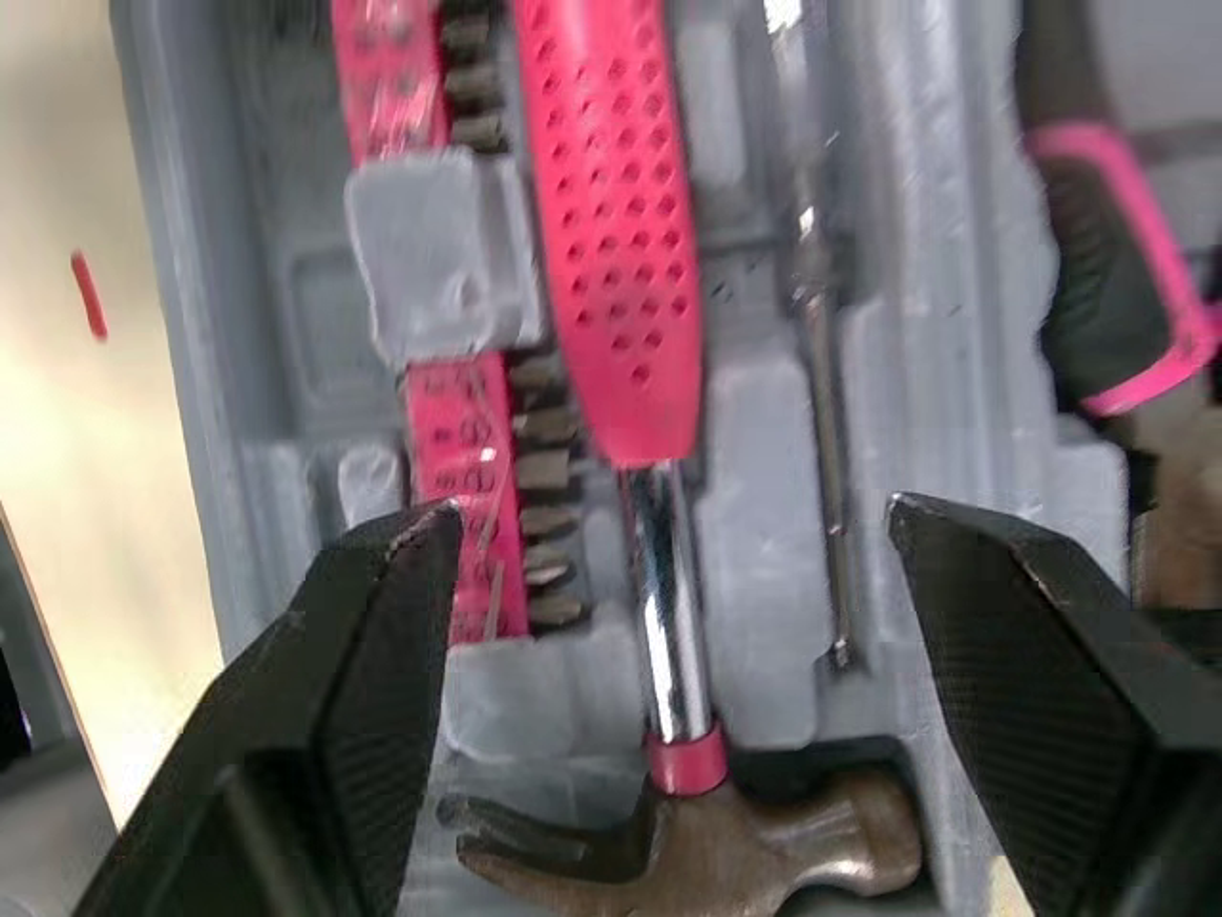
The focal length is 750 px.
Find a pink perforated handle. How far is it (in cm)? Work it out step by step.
Location: (596, 62)
Edge pixels: (544, 238), (690, 219)
Size in pixels = sqrt((690 - 544)^2 + (238 - 219)^2) = 147 px
Real size ≈ 2.2 cm
Distance from the camera = focal length * real size / size in pixels = 750 * 2.2 / 147 = 11.2 cm
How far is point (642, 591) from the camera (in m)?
0.122
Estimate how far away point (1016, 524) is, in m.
0.081
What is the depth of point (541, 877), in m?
0.128
